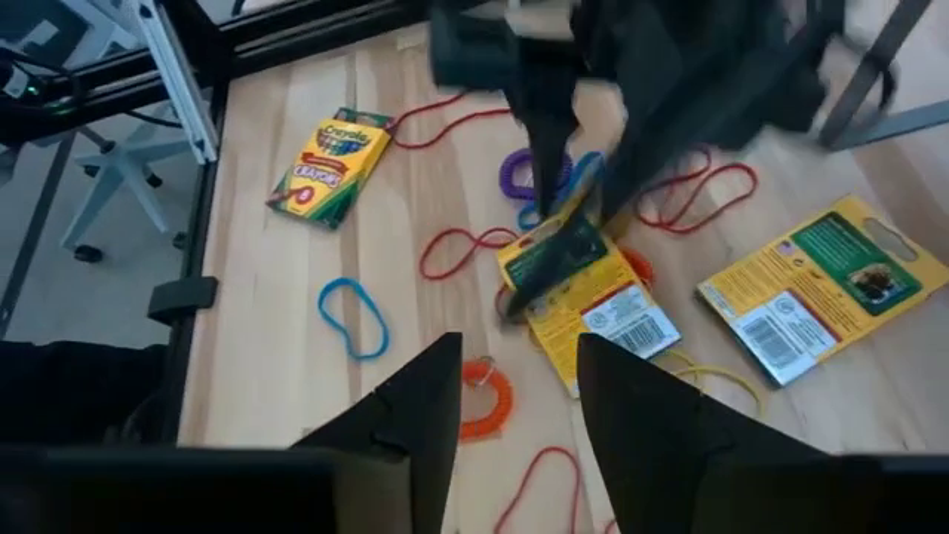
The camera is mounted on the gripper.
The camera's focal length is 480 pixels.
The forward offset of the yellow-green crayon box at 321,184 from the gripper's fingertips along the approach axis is 303 millimetres.
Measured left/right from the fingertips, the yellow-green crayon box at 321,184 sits 140 millimetres left.
